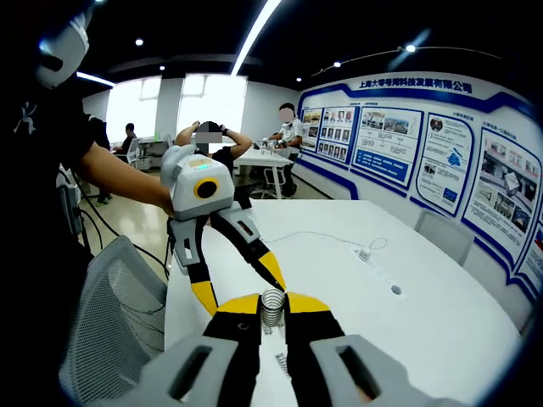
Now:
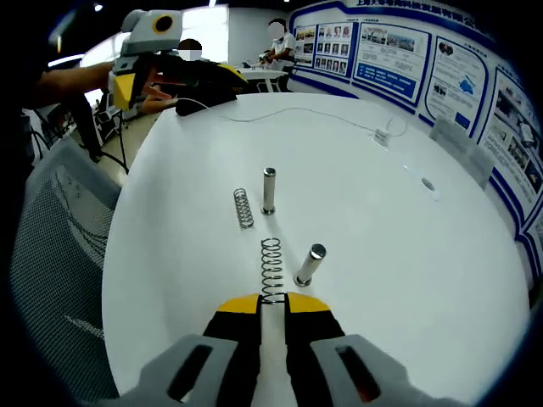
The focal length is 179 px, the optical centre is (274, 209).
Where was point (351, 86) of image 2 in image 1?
[349, 173]
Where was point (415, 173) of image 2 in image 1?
[387, 281]
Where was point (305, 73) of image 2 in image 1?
[308, 157]
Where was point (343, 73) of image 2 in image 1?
[343, 159]
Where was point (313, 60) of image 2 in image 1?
[316, 145]
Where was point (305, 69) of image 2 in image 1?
[309, 154]
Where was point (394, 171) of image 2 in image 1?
[368, 286]
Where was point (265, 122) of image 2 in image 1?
[276, 243]
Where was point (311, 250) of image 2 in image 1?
hidden
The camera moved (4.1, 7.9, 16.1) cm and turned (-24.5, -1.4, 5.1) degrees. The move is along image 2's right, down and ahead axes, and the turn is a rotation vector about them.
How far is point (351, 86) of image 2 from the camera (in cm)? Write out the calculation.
Match in image 1: (349, 173)
Lens distortion: too large to triangulate
Depth ≈ 215.0 cm
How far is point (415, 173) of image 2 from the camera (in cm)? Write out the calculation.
Match in image 1: (387, 281)
Lens distortion: too large to triangulate
Depth ≈ 31.4 cm
